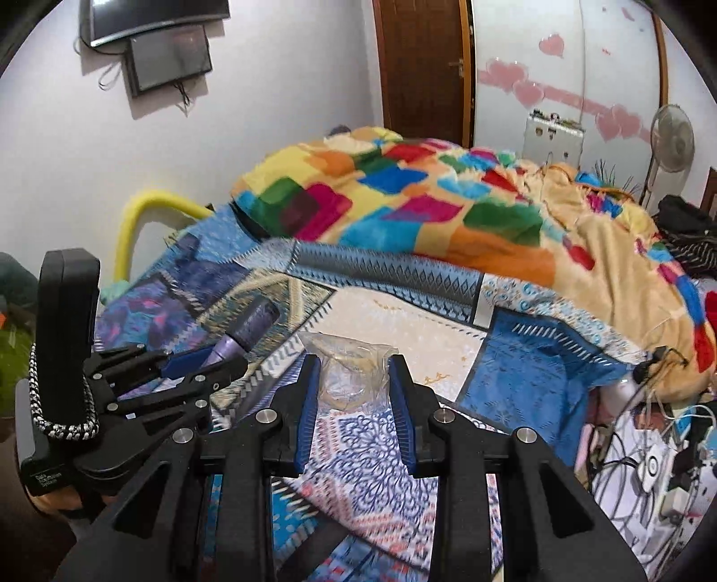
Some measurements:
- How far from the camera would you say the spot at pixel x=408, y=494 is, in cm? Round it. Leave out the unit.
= 21
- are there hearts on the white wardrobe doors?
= Yes, there are pink hearts on the white doors.
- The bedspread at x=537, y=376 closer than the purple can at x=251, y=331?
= No.
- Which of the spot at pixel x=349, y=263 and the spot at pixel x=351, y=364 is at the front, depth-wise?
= spot at pixel x=351, y=364
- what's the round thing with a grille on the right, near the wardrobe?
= an electric fan
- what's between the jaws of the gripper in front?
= A crumpled piece of clear plastic is between the jaws.
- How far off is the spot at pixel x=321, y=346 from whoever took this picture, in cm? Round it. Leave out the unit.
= 15
